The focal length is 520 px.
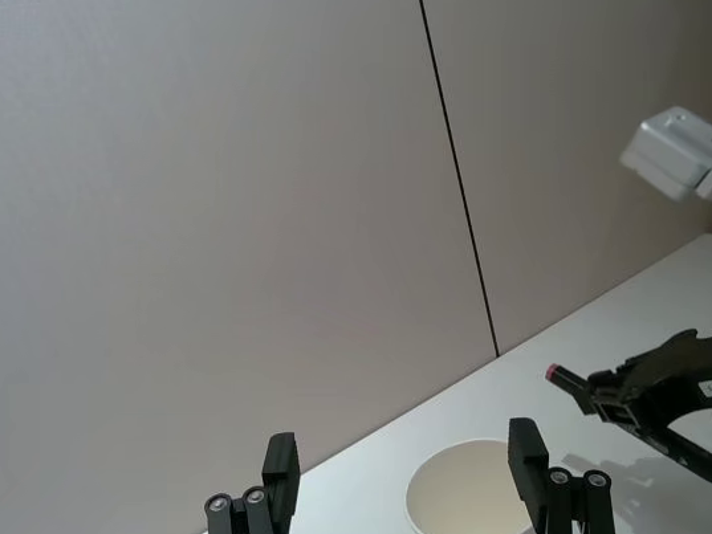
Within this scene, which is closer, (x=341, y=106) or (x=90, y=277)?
(x=90, y=277)

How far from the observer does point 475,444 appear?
33.6 centimetres

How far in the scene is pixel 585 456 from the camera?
45.3cm

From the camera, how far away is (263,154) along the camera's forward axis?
0.47 meters

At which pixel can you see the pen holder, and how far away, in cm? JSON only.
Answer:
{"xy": [472, 498], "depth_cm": 34.3}

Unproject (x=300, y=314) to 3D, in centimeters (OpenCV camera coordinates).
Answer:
(-5.4, 4.6, 51.3)

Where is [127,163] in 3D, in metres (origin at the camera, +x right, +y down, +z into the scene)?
(-0.181, -0.082, 0.424)

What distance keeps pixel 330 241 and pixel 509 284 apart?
243 mm

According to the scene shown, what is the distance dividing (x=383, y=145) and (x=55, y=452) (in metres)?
0.40

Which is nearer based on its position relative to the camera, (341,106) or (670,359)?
(670,359)

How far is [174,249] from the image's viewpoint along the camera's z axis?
0.45m

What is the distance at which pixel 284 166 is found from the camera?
0.48m

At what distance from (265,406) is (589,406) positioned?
0.30m

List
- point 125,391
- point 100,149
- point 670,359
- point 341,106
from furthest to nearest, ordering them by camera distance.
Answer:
point 341,106
point 125,391
point 100,149
point 670,359

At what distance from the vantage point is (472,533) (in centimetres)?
34.3

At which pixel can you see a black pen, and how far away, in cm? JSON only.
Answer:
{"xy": [699, 461], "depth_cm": 29.5}

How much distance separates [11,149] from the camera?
15.26 inches

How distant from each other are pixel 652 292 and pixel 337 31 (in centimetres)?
52.3

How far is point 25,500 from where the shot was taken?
430mm
